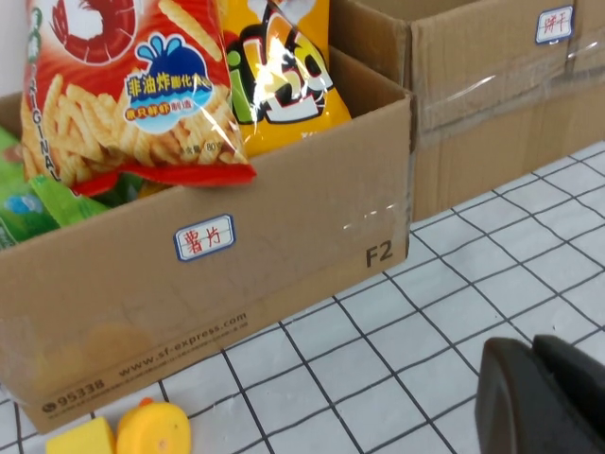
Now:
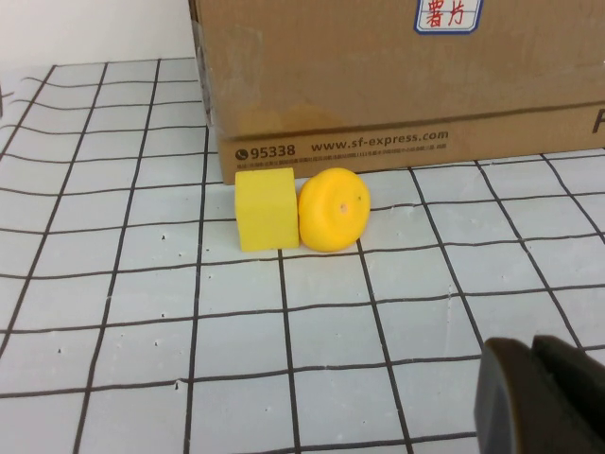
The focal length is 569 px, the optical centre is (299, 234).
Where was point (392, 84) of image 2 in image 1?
[177, 304]
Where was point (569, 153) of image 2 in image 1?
[356, 287]
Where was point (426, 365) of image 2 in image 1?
out of view
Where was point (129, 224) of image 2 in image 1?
out of view
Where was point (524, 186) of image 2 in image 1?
[324, 339]
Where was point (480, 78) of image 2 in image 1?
[255, 270]
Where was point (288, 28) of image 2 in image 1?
[55, 304]
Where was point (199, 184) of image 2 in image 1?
[15, 443]
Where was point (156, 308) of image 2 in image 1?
out of view
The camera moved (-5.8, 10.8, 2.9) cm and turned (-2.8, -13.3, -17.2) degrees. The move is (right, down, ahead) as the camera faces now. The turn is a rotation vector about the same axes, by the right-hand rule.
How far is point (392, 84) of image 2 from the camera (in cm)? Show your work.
Match in image 1: (177, 304)
Lens distortion: small
With the camera's turn undone = (177, 304) rotated by (2.8, 13.3, 17.2) degrees = (299, 256)
Shift in y = 256 − 84 = 172 px
Pixels from centre = 256 − 234 = 22 px
Depth = (focal length × move down − pixels from centre × move ahead) / shift = (569 × 10.8 − 22 × 2.9) / 172 = (6145.2 − 63.8) / 172 = 6081.4 / 172 = 35.4 cm
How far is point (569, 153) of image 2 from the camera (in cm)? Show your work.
Match in image 1: (356, 287)
Lens distortion: small
With the camera's turn undone = (356, 287) rotated by (2.8, 13.3, 17.2) degrees = (477, 297)
Shift in y = 297 − 153 = 144 px
Pixels from centre = 297 − 234 = 63 px
Depth = (focal length × move down − pixels from centre × move ahead) / shift = (569 × 10.8 − 63 × 2.9) / 144 = (6145.2 − 182.7) / 144 = 5962.5 / 144 = 41.4 cm
